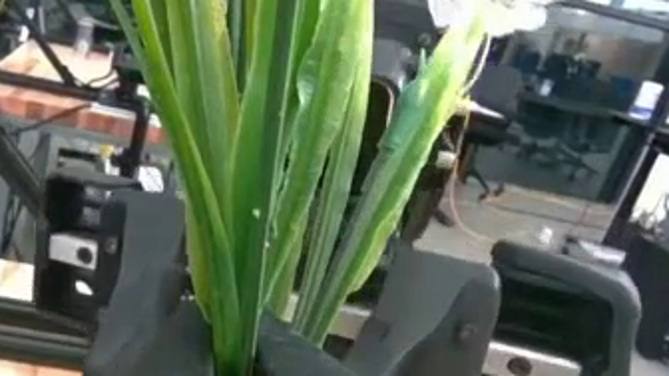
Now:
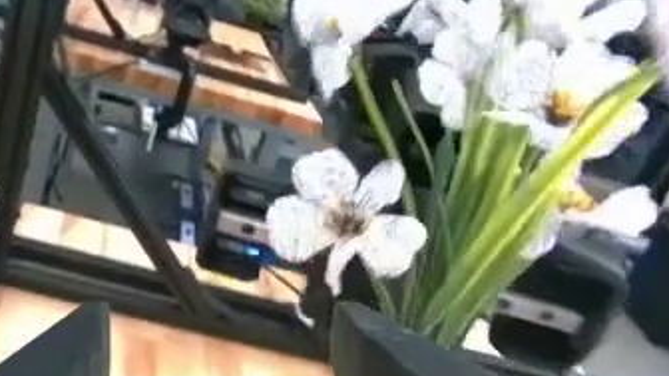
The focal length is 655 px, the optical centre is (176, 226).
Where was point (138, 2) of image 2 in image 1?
[89, 50]
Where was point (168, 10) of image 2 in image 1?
[117, 51]
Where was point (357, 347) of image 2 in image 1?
on the gripper
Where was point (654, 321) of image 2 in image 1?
[641, 333]
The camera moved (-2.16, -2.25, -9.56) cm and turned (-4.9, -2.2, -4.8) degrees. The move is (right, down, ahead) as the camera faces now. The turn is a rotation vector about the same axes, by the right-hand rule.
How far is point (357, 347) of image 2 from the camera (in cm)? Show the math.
In image 1: it moves with the camera, so can't triangulate
Depth by eye ≈ 9.5 cm
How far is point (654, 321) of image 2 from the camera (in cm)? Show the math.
In image 1: (641, 333)
Lens distortion: small
With the camera's turn undone = (641, 333) rotated by (4.9, 2.2, 4.8) degrees = (665, 318)
Disparity in x = 665 - 654 = 11 px
Pixels from centre = 665 - 176 = 489 px
Depth = (focal length × move right - pixels from centre × move ahead) / disparity = (655 × (-2.16) - 489 × (-9.56)) / 11 = (-1414.8 - (-4674.84)) / 11 = 3260.04 / 11 = 296.4 cm
